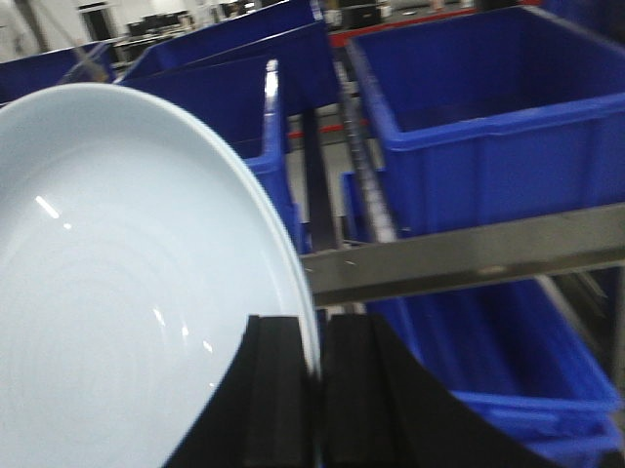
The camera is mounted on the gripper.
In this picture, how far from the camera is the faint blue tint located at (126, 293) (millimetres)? 155 millimetres
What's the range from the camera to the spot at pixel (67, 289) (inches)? 6.4 inches
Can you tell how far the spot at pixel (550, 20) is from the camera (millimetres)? 920 millimetres
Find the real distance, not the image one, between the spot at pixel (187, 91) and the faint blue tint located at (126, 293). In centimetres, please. 97.2 centimetres
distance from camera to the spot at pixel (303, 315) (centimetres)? 11.7 centimetres
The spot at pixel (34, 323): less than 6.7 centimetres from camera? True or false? false
